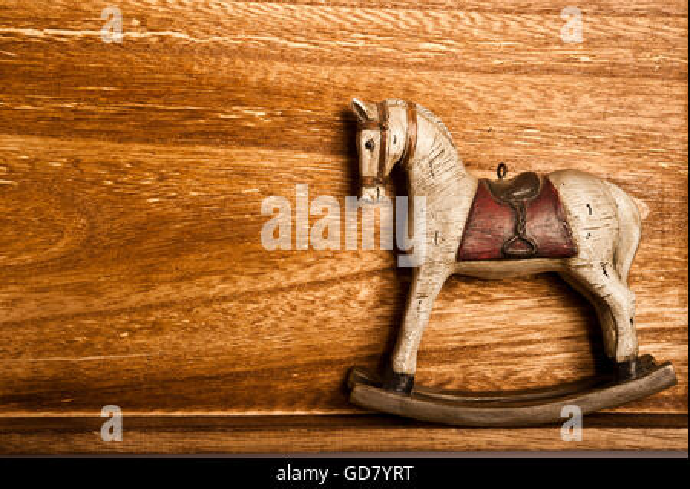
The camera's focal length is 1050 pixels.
The actual length of the rocker base is close to 0.10 m.
The depth of the saddle blanket is 0.31 m.
For the saddle blanket, the width is 0.03 m.
